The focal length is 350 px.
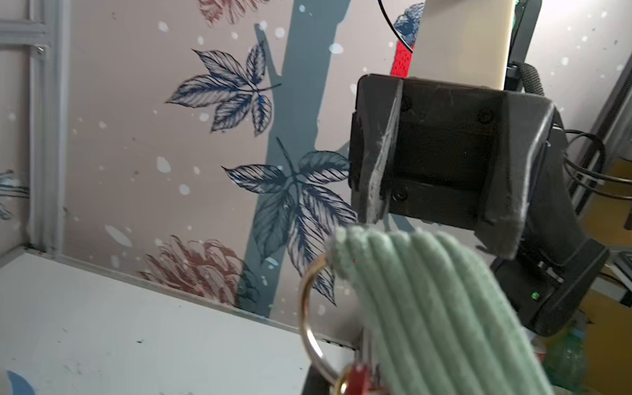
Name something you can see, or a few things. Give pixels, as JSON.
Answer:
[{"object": "metal ring", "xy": [311, 311]}]

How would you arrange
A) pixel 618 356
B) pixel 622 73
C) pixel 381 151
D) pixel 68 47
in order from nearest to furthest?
pixel 381 151
pixel 622 73
pixel 68 47
pixel 618 356

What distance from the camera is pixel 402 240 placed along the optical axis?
8.6cm

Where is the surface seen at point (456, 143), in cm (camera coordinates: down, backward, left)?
(-2.6, -17.6, -7.3)

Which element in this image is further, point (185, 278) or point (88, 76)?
point (185, 278)

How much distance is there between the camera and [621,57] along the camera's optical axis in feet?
1.814

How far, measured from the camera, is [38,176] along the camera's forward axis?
80.0 centimetres

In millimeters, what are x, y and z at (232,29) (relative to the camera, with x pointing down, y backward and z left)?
(-285, -646, 147)

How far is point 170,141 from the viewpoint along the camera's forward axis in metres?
0.745

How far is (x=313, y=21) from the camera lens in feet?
2.030

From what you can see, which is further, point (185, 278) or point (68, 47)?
point (185, 278)

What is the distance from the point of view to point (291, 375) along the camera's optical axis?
0.694 meters

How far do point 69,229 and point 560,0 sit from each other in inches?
42.22

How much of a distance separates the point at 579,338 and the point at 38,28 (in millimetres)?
1261

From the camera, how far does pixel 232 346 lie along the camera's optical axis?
2.357ft

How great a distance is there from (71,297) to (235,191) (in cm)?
34.6

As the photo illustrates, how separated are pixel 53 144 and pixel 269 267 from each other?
492 millimetres

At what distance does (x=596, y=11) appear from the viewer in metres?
0.536
